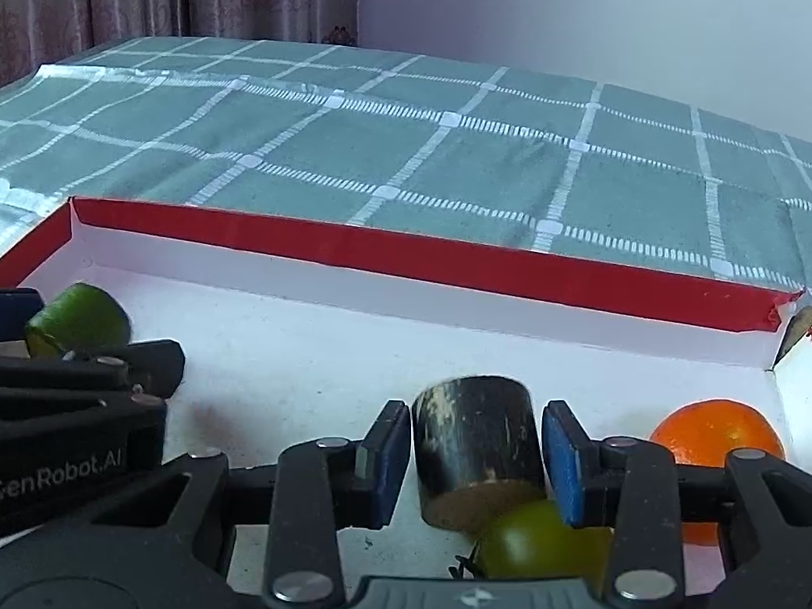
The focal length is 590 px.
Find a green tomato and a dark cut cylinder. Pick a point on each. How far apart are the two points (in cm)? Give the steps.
Green tomato: at (526, 542), depth ≈ 11.8 cm
Dark cut cylinder: at (474, 430), depth ≈ 12.6 cm
Difference in the image plane ≈ 2.7 cm
Depth difference = 12.6 − 11.8 = 0.8 cm
Straight-line distance = √(difference in the image plane² + depth difference²) = √(2.7² + 0.8²) = 2.8 cm
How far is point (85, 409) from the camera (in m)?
0.09
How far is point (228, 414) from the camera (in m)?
0.17
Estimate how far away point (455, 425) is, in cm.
12.7
